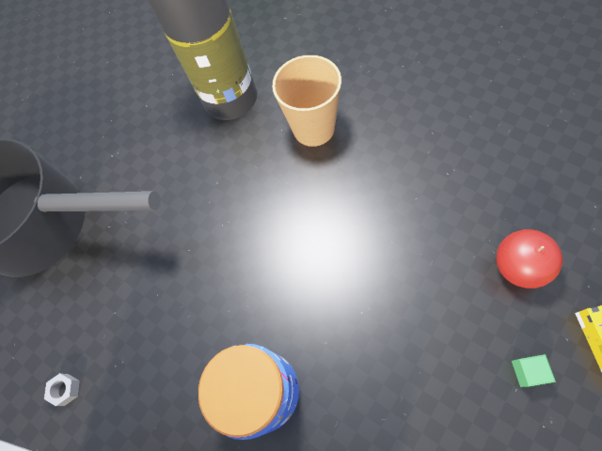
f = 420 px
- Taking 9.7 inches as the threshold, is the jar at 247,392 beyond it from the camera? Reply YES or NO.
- YES
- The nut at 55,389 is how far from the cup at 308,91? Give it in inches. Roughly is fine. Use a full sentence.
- The real-world distance between the cup at 308,91 and the nut at 55,389 is approximately 20 inches.
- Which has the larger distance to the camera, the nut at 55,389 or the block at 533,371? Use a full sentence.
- Checking the nut at 55,389 against the block at 533,371, the farther from the camera turns out to be the nut.
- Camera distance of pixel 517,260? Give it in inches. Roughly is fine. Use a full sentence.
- By my estimate, pixel 517,260 is 18 inches from the camera.
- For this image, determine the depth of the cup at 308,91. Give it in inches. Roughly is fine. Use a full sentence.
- In this image, the depth of the cup at 308,91 is roughly 24 inches.
